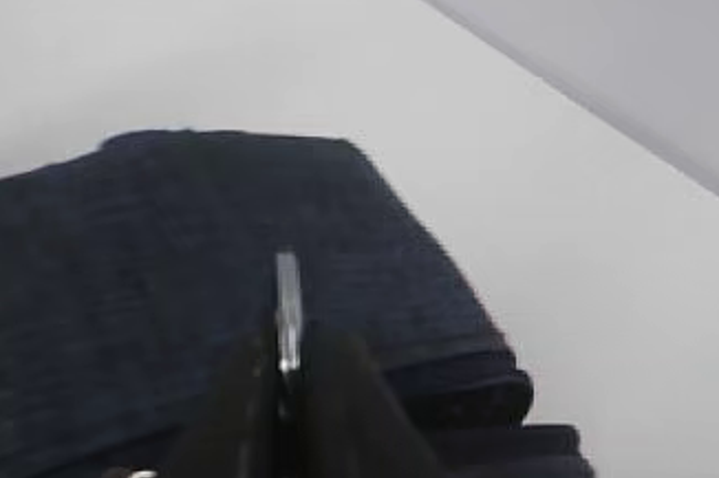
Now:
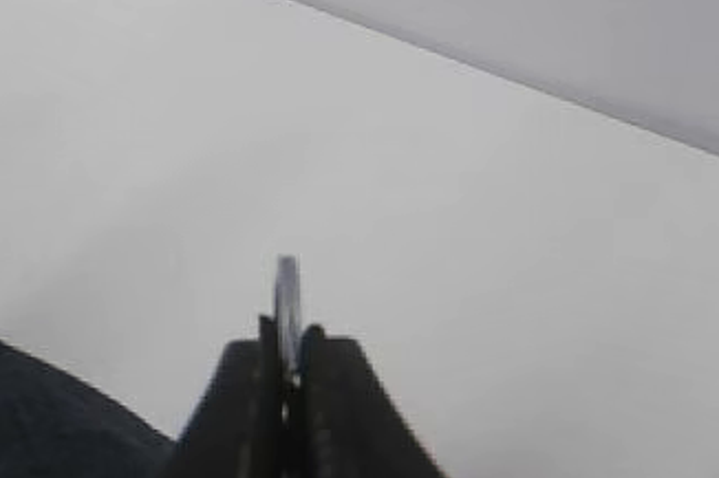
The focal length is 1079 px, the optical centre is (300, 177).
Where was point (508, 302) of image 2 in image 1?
[483, 242]
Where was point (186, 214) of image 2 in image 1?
[189, 96]
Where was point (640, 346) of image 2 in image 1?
[591, 302]
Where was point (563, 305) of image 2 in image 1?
[530, 254]
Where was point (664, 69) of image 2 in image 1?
[646, 76]
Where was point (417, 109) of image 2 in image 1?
[412, 52]
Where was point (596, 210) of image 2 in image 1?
[562, 180]
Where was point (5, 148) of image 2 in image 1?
out of view
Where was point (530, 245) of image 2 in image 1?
[505, 197]
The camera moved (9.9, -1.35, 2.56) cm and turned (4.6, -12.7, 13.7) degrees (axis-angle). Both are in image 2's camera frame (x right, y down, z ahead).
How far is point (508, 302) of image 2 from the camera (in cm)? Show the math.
In image 1: (483, 242)
Lens distortion: small
Without the rotation = (483, 242) rotated by (-4.6, 12.7, -13.7) degrees = (765, 258)
Parallax in x = 765 - 508 = 257 px
Pixels from centre = 765 - 300 = 465 px
Depth = (focal length · move right - pixels from centre · move ahead) / parallax = (1079 · 9.9 - 465 · 2.56) / 257 = (10682.1 - 1190.4) / 257 = 9491.7 / 257 = 36.9 cm
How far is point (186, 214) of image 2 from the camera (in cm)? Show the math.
In image 1: (189, 96)
Lens distortion: small
Without the rotation = (189, 96) rotated by (-4.6, 12.7, -13.7) degrees = (421, 182)
Parallax in x = 421 - 186 = 235 px
Pixels from centre = 421 - 300 = 121 px
Depth = (focal length · move right - pixels from centre · move ahead) / parallax = (1079 · 9.9 - 121 · 2.56) / 235 = (10682.1 - 309.76) / 235 = 10372.34 / 235 = 44.1 cm
